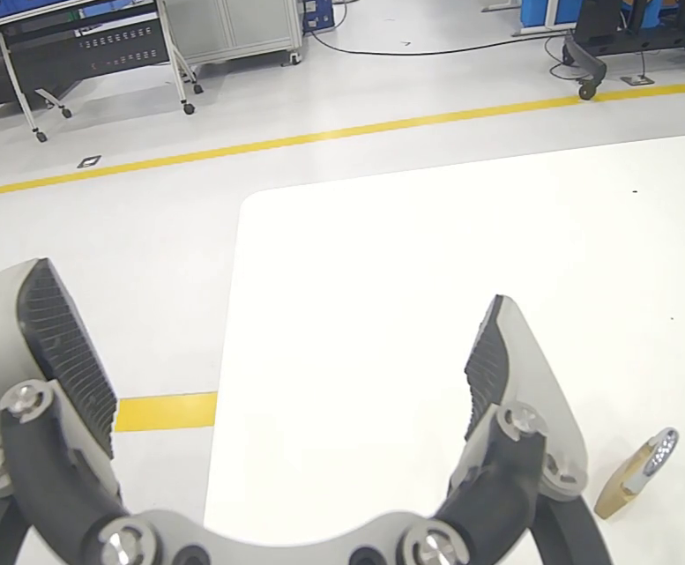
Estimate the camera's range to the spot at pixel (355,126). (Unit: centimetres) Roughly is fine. 217
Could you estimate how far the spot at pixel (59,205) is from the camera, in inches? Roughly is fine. 76
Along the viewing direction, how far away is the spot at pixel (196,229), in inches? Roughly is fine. 66
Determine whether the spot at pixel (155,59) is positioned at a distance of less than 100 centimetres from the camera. No.
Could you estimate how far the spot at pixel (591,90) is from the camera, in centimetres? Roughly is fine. 204
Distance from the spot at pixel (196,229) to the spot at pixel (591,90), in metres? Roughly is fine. 1.91
